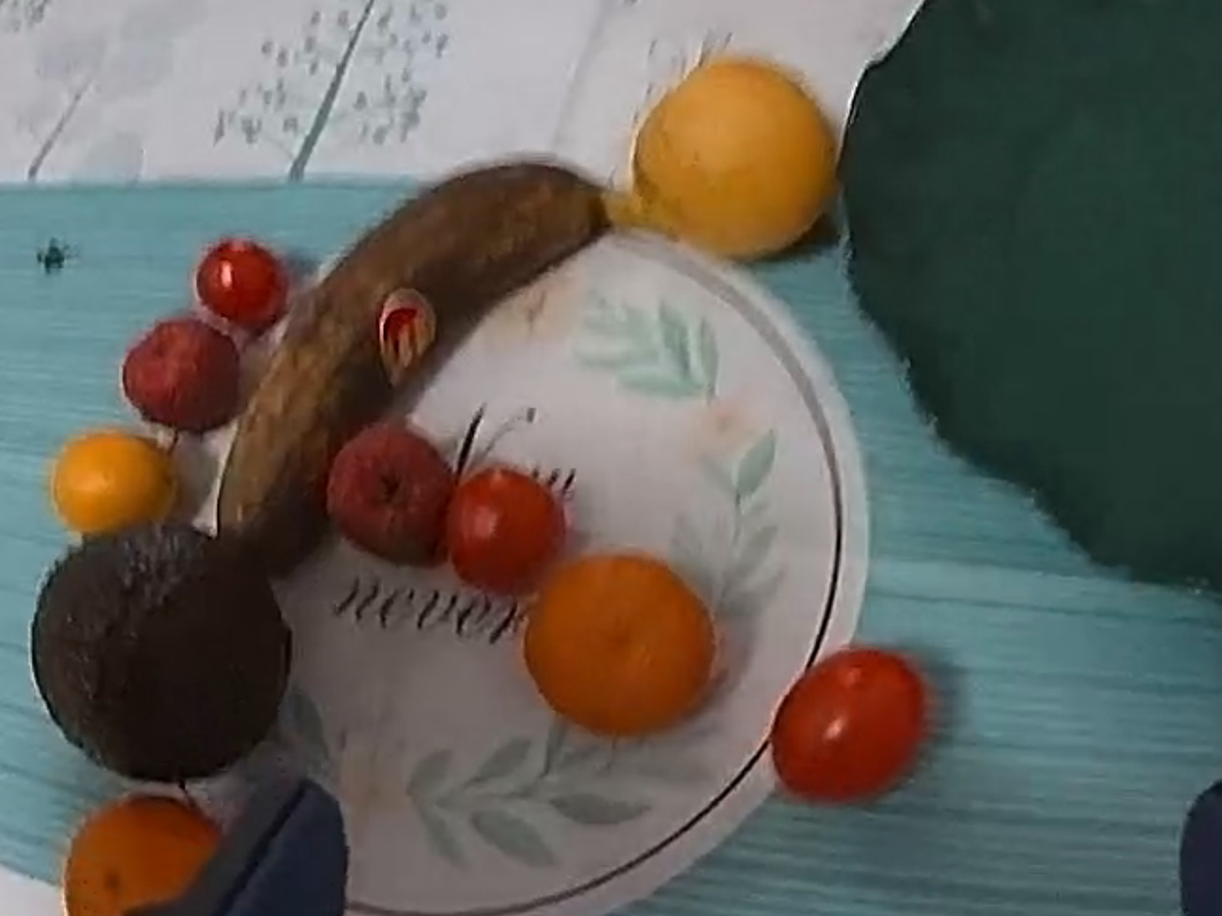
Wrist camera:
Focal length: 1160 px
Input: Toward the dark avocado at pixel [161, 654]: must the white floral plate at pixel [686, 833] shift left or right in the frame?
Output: left
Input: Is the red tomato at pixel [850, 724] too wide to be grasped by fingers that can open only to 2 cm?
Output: Yes
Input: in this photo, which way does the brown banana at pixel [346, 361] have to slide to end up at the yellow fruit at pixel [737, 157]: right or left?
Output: right
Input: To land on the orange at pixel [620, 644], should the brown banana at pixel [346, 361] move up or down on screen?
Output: down
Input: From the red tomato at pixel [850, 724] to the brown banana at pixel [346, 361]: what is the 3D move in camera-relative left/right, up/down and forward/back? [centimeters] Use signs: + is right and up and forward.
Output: (-12.3, +7.8, +5.0)
